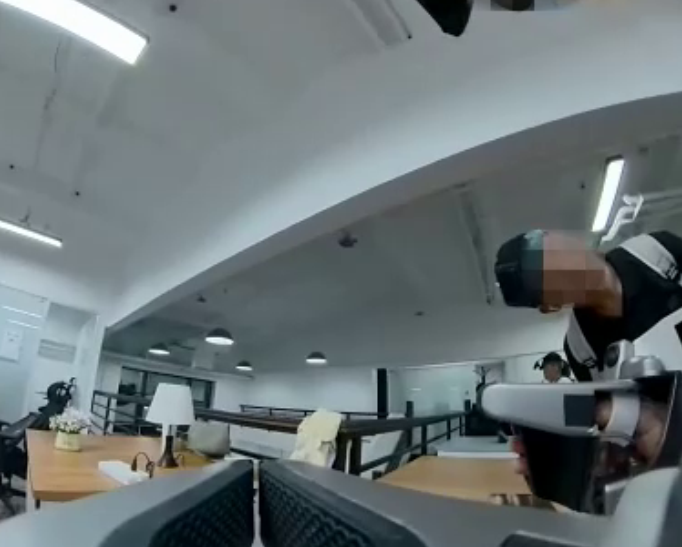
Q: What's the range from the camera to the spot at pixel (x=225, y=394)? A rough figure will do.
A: Roughly 19 ft from the viewpoint.
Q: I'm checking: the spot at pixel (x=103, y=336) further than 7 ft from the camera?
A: Yes.
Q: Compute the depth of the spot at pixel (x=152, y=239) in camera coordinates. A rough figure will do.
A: It's roughly 11 ft from the lens.
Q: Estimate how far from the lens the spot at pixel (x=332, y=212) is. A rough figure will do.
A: That's 5 ft.
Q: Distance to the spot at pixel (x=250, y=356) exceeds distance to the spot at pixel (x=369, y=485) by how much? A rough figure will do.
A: The spot at pixel (x=250, y=356) sits 20 ft further back.
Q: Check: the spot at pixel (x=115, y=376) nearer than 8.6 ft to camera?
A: No.
